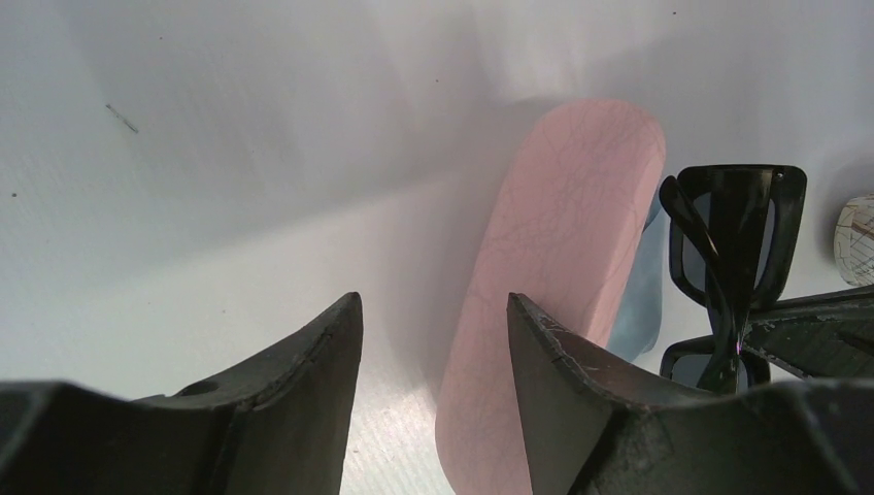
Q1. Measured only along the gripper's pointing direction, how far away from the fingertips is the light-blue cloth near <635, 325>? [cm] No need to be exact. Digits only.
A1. 4

